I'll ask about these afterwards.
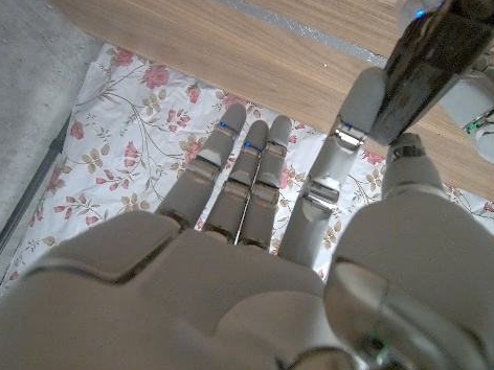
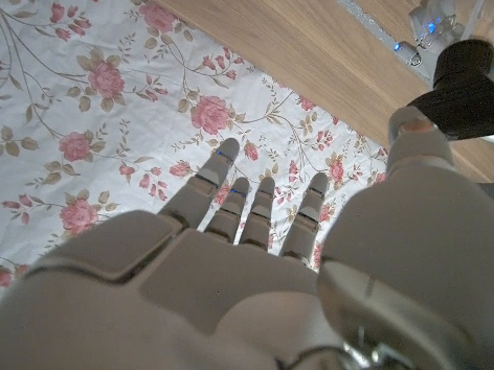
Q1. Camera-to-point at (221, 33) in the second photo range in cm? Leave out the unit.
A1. 49.4

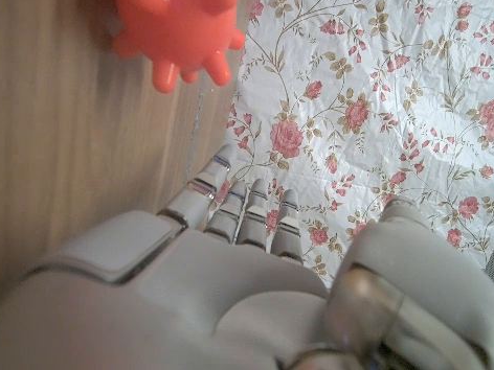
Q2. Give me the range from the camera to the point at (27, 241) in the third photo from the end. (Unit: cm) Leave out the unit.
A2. 58.8

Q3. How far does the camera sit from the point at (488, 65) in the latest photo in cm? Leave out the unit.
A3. 50.9

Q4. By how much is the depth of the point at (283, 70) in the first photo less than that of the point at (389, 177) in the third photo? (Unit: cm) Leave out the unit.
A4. 14.3

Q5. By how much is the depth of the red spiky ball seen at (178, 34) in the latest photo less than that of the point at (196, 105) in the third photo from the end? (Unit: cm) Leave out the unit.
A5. 50.5

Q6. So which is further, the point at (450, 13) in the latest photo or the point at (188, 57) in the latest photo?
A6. point at (450, 13) in the latest photo

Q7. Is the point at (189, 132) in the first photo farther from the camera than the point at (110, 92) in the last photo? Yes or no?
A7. yes

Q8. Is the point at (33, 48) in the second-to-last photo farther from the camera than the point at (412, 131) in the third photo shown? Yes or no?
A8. no

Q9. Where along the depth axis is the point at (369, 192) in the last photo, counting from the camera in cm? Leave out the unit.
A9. 57.5

